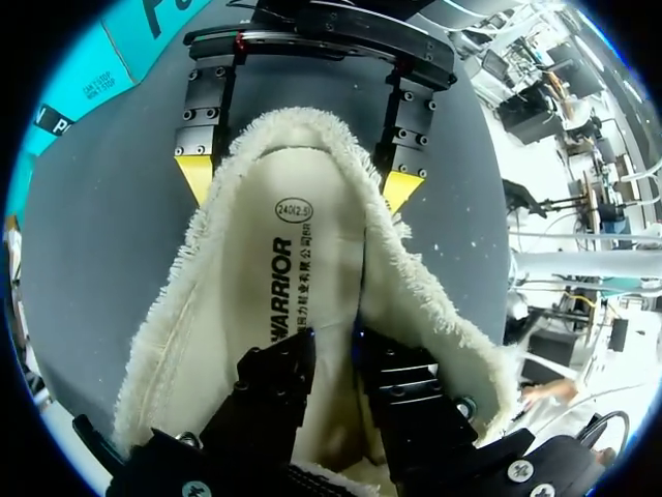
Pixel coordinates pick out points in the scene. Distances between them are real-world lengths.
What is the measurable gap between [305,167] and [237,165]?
0.03 metres

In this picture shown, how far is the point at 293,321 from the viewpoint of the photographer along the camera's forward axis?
103 mm

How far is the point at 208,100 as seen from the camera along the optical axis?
65 mm

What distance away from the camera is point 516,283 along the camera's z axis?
75.9cm

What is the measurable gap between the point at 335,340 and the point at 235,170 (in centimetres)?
9.2

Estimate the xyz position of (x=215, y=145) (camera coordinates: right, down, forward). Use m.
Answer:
(-0.053, -0.048, 0.076)

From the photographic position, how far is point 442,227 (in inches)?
5.91

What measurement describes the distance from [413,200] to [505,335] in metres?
0.94

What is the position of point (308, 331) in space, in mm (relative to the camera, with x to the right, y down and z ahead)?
(-14, 37, 100)

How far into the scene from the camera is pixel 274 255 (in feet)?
0.32

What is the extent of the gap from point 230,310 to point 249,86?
150 mm

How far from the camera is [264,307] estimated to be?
99 millimetres

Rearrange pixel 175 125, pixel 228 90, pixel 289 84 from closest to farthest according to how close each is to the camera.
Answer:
1. pixel 228 90
2. pixel 175 125
3. pixel 289 84

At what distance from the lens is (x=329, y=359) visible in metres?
0.11

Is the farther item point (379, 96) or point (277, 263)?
point (379, 96)

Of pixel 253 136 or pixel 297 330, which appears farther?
pixel 297 330

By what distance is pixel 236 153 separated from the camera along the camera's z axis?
7.1 centimetres

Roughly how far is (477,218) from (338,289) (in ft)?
0.47

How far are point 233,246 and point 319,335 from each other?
2.38 inches

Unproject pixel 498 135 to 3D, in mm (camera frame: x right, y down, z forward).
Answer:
(1363, -1020, 1271)

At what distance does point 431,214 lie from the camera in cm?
14.8

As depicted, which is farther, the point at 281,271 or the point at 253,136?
the point at 281,271

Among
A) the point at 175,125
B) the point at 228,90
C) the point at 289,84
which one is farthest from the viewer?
the point at 289,84
